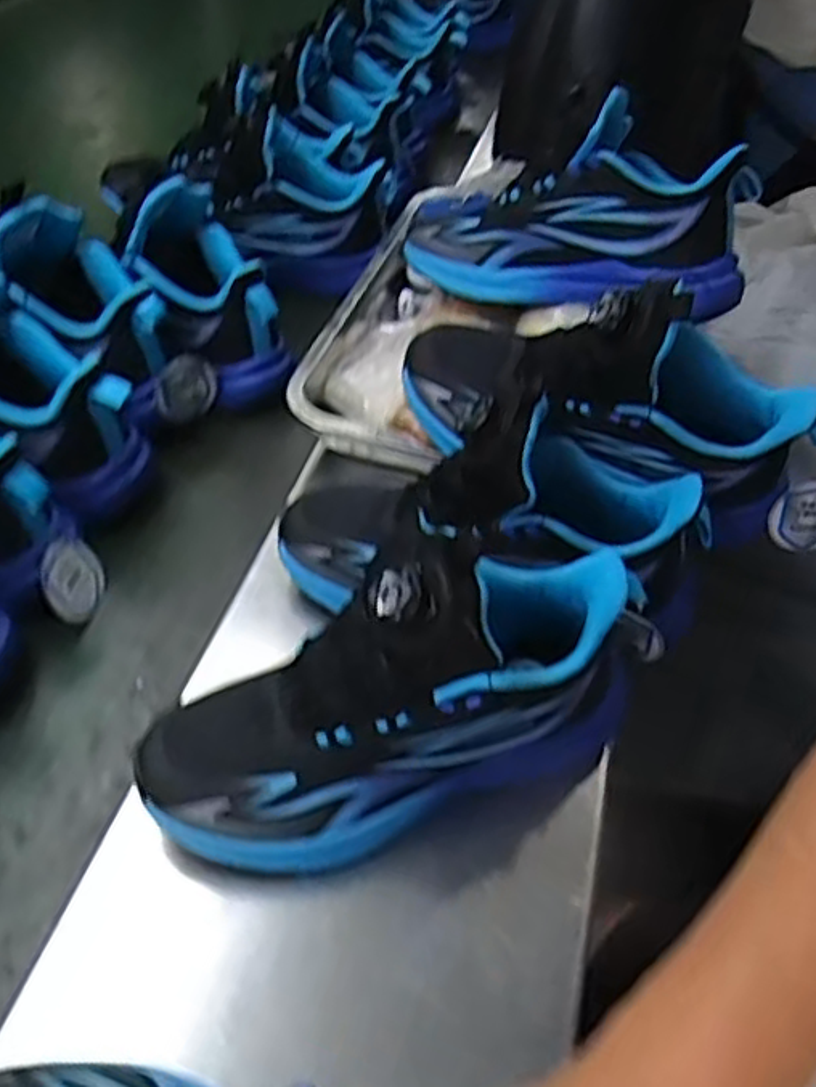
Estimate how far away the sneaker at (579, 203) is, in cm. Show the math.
Opposite edges: (412, 222), (734, 220)
Physical size across the view ≈ 22.5 cm
Apparent size = √((734 − 412)² + (222 − 220)²) = 322 px
Focal length ≈ 910 px
Distance from the camera = focal length × physical size / apparent size = 910 × 22.5 / 322 = 63.6 cm
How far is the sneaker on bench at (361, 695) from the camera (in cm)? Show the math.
Opposite edges: (142, 801), (628, 595)
Physical size across the view ≈ 25.2 cm
Apparent size = √((628 − 142)² + (801 − 595)²) = 528 px
Distance from the camera = focal length × physical size / apparent size = 910 × 25.2 / 528 = 43.4 cm
